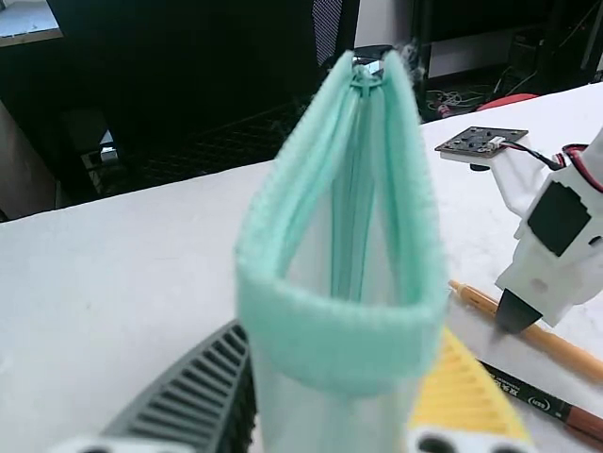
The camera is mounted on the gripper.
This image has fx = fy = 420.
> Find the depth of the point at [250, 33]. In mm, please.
752 millimeters
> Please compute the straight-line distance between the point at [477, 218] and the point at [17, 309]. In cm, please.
42.8 centimeters
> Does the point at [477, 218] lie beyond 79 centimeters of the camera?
no
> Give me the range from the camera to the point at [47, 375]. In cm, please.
30.8 centimeters
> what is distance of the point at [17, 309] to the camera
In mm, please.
365 millimeters
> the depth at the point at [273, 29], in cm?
76.0 centimeters
